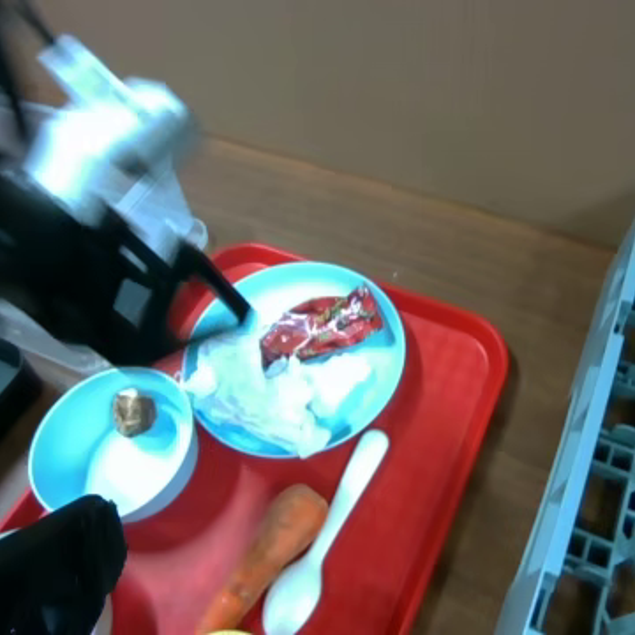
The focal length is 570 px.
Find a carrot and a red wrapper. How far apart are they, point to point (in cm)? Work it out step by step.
Carrot: at (288, 530), depth ≈ 37.7 cm
Red wrapper: at (327, 325), depth ≈ 49.7 cm
Difference across the image ≈ 13.4 cm
Depth difference = 49.7 − 37.7 = 12.0 cm
Straight-line distance = √(difference across the image² + depth difference²) = √(13.4² + 12.0²) = 18.0 cm
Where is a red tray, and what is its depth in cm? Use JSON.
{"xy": [189, 540], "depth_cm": 41.2}
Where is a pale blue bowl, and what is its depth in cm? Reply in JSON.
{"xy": [283, 284], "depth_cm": 52.3}
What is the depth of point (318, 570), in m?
0.389
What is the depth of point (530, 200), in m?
0.541
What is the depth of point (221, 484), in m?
0.434
